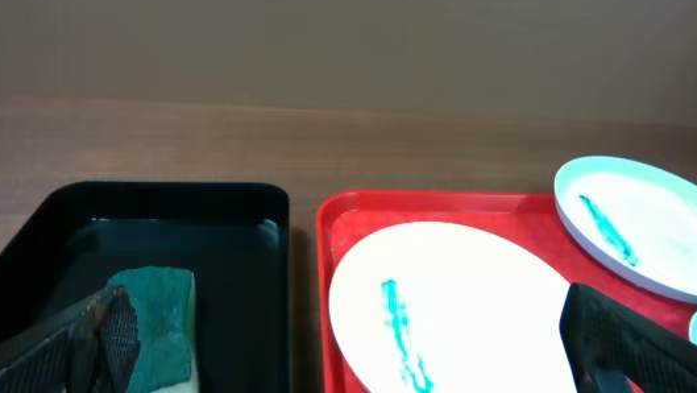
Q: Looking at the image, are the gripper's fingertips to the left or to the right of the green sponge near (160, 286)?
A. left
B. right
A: B
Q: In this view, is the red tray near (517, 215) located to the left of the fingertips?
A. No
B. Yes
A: A
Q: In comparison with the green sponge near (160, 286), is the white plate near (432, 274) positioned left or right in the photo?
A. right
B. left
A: A
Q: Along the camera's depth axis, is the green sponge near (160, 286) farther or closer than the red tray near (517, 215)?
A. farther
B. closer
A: B
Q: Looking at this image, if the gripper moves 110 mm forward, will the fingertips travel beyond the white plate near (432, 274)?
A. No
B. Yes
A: A
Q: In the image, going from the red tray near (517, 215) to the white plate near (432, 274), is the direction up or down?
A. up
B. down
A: B
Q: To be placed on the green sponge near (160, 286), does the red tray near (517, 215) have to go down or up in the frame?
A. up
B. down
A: B
